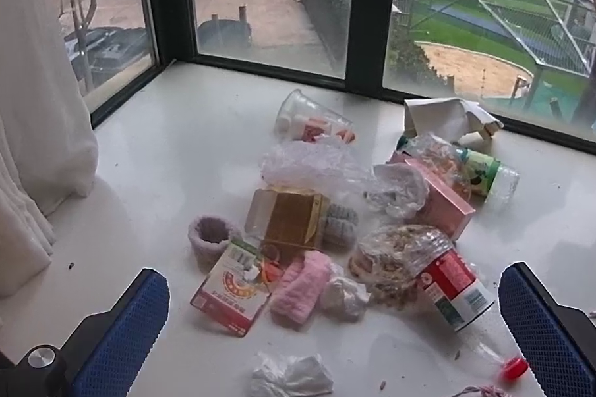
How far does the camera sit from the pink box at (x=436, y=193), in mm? approximately 587 millimeters
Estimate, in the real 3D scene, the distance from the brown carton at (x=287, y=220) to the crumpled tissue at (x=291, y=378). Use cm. approximately 22.1 centimeters
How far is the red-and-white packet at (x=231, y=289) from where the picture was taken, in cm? approximately 49.1 centimeters
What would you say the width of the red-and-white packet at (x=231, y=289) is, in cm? approximately 8.2 centimeters
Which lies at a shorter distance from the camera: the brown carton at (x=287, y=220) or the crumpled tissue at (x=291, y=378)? the crumpled tissue
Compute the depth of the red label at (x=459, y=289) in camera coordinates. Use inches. approximately 17.7 inches
